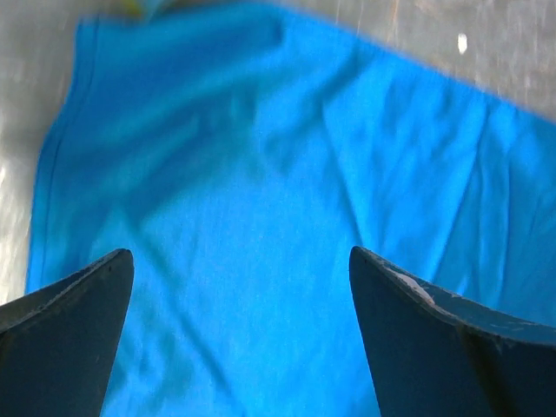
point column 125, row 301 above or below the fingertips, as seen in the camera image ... Below.
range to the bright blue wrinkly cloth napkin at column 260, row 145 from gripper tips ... 2.3 inches.
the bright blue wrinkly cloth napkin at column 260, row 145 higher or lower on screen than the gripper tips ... Higher.
